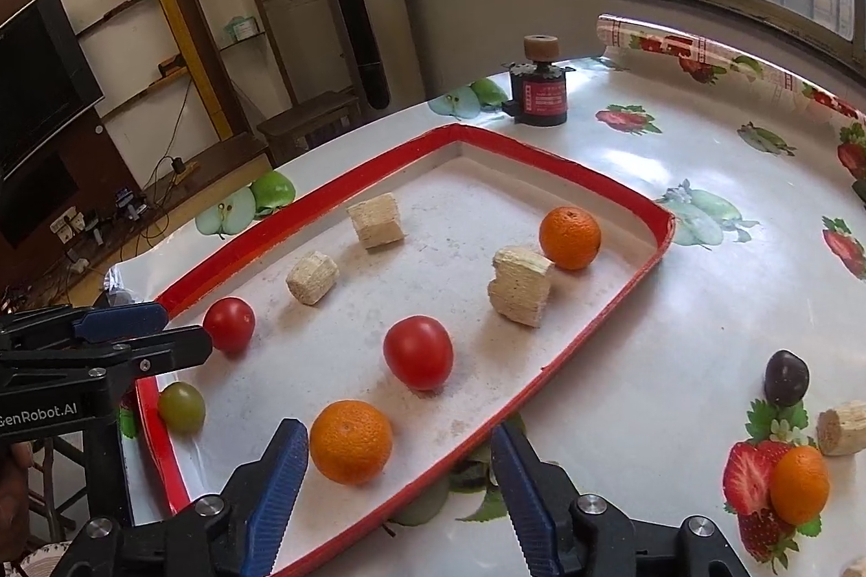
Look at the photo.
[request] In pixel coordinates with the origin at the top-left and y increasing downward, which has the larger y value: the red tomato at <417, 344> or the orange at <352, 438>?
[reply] The orange.
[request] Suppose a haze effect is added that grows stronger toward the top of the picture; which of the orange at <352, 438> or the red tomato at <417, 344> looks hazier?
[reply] The red tomato.
